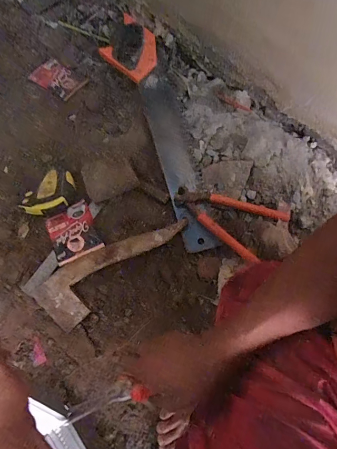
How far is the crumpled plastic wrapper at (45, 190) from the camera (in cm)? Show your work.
Edge pixels: (26, 213), (69, 171)
Physical size: about 11.8 cm
Size in the image = sqrt((69 - 26)^2 + (213 - 171)^2) = 60 px
Focal length: about 340 px
Distance from the camera = focal length * physical size / size in the image = 340 * 11.8 / 60 = 66.9 cm
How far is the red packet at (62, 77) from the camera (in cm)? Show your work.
Edge pixels: (37, 67), (77, 91)
Physical size: about 10.7 cm
Size in the image = sqrt((77 - 37)^2 + (91 - 67)^2) = 47 px
Distance from the camera = focal length * physical size / size in the image = 340 * 10.7 / 47 = 77.4 cm
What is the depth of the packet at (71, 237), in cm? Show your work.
Edge pixels: (47, 233), (99, 209)
Physical size: about 10.7 cm
Size in the image = sqrt((99 - 47)^2 + (233 - 209)^2) = 57 px
Distance from the camera = focal length * physical size / size in the image = 340 * 10.7 / 57 = 63.8 cm
